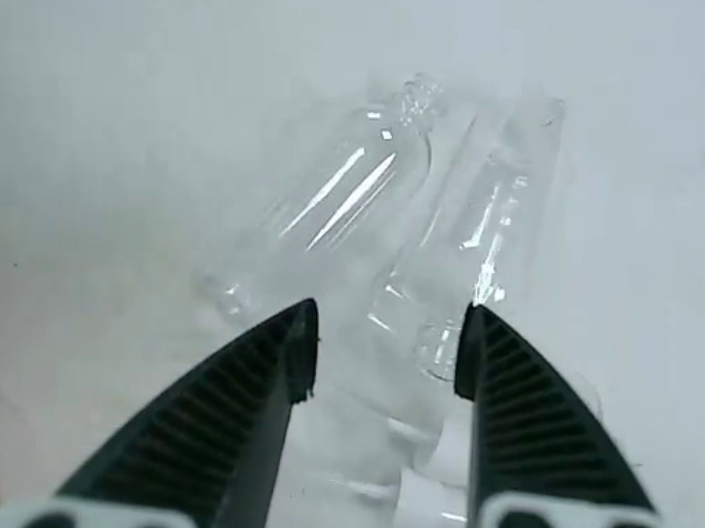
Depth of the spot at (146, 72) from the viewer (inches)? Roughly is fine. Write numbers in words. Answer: ten inches
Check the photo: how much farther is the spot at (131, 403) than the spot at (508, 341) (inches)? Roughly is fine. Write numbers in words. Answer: five inches
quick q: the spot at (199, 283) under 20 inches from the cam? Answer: yes
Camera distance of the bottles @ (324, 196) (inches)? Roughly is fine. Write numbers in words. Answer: ten inches
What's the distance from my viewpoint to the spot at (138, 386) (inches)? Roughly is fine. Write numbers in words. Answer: ten inches
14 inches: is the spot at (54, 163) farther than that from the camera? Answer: no
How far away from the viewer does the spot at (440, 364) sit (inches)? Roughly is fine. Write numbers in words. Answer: ten inches
